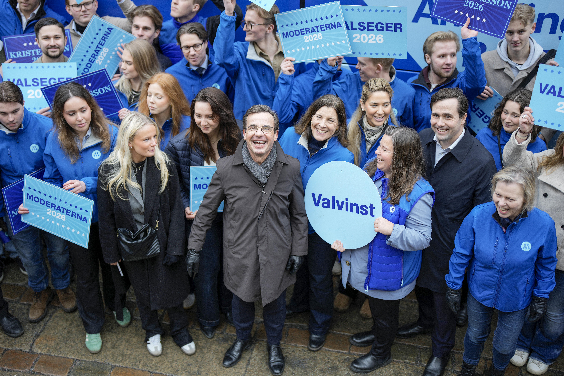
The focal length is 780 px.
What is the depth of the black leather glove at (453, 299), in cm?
436.3
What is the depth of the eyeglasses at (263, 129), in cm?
388.0
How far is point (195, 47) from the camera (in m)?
4.562
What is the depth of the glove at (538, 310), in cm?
436.2
